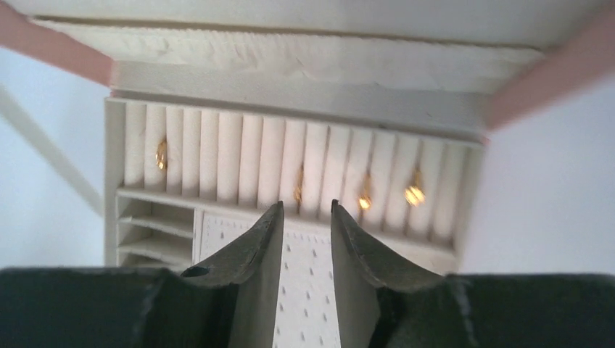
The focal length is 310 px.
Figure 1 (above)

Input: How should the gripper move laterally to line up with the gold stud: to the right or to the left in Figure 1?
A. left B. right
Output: A. left
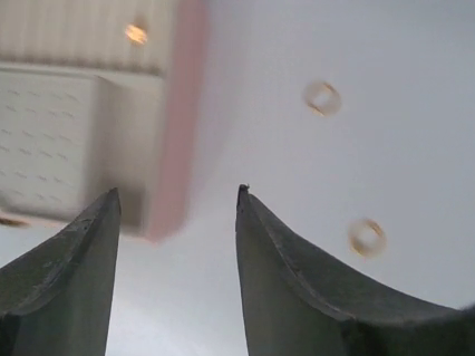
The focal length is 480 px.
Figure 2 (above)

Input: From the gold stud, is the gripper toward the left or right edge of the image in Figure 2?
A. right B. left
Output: B. left
